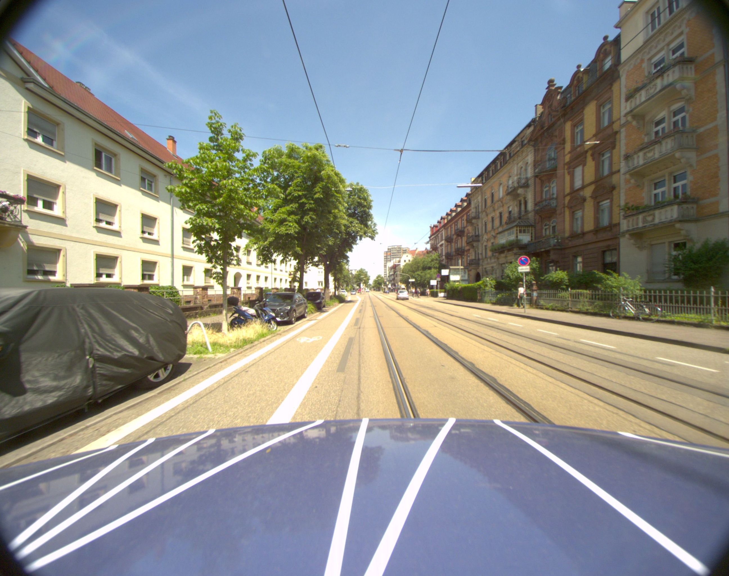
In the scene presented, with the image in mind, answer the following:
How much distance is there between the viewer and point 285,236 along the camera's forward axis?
1624cm

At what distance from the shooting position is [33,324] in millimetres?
2883

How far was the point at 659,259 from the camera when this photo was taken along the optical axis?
15.5 metres

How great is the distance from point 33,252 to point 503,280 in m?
32.8

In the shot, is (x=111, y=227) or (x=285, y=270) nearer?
(x=111, y=227)

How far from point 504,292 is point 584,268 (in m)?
6.27

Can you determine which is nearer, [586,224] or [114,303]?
[114,303]

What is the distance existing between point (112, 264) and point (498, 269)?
112 feet

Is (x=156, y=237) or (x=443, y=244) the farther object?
(x=443, y=244)

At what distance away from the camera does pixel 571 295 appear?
1489 cm

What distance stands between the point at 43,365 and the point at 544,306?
21.2 m

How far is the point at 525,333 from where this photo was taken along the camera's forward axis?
908 centimetres

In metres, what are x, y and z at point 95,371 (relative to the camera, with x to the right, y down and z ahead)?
(-3.46, 1.03, 3.27)

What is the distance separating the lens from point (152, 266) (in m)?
17.3

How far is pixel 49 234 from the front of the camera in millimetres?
11602

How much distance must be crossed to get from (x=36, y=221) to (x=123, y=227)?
407 centimetres

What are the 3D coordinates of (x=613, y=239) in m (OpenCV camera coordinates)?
(17.72, -3.66, 18.32)

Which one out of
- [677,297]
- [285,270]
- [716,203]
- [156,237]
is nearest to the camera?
[677,297]

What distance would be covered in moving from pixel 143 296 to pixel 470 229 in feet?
146

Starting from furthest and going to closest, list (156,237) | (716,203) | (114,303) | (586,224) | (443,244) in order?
1. (443,244)
2. (586,224)
3. (156,237)
4. (716,203)
5. (114,303)

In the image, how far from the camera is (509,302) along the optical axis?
2118 centimetres

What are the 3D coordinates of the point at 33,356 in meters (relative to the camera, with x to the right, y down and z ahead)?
(-3.56, 0.70, 2.74)

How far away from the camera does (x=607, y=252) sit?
19337mm
